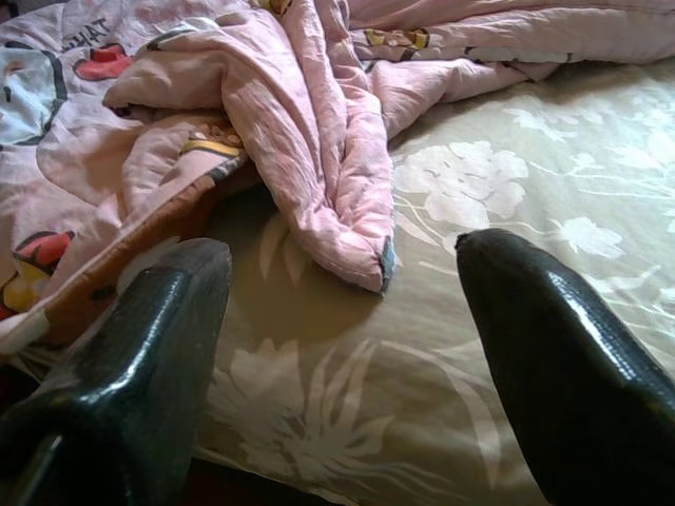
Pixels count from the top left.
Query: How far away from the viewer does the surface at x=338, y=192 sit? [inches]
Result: 12.2 in
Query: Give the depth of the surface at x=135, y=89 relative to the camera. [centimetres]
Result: 33.2 cm
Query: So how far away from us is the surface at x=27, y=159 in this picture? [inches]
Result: 14.1 in
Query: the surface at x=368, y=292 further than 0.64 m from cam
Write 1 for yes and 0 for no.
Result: 0
